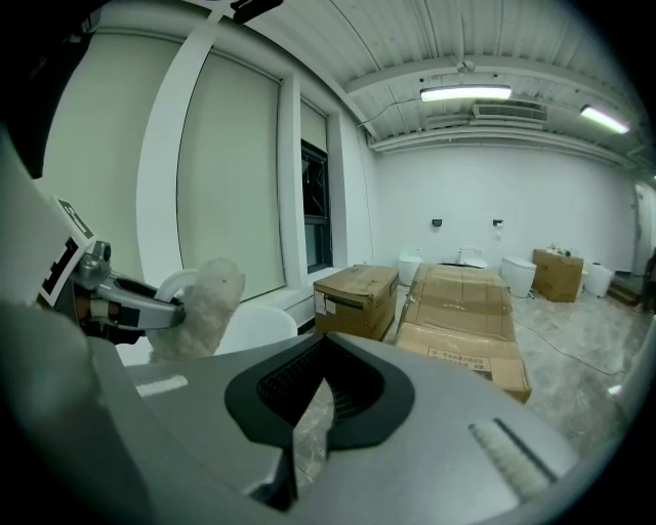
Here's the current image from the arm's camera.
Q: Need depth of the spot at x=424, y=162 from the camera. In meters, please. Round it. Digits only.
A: 2.3
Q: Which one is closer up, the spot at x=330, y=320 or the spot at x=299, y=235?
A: spot at x=330, y=320
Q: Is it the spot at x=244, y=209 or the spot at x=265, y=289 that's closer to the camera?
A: spot at x=244, y=209
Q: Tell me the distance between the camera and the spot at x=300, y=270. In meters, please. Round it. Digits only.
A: 1.3
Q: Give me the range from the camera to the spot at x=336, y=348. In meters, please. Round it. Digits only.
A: 0.1
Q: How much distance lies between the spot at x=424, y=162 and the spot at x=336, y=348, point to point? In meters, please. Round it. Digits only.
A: 3.5
